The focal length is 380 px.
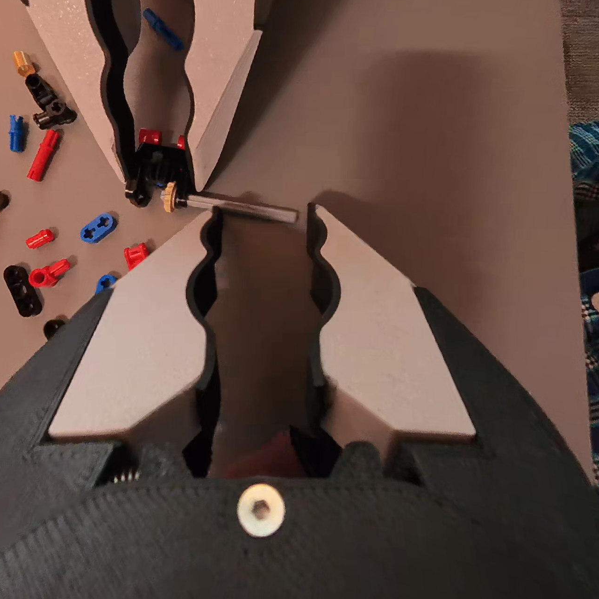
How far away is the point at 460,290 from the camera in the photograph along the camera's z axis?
0.514 ft

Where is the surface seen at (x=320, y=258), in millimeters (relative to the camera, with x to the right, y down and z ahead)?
(6, -12, 104)

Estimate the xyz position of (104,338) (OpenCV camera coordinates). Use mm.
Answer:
(-41, 8, 78)

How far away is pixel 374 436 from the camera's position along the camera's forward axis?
0.227 feet

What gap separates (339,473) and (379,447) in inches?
0.41

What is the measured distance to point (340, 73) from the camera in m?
0.157

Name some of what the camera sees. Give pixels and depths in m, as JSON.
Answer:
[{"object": "axle", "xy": [242, 208], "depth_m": 0.148}]

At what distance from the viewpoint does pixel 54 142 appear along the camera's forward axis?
0.148 metres

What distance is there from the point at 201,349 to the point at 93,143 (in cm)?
13.1

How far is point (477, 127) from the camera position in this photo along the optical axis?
15.8 cm

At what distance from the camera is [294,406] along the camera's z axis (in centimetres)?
15.4

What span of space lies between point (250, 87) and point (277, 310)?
0.099m

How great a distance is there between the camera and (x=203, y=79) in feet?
0.369

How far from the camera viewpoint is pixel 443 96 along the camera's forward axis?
0.158 metres

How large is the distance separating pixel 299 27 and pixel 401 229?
0.102 metres
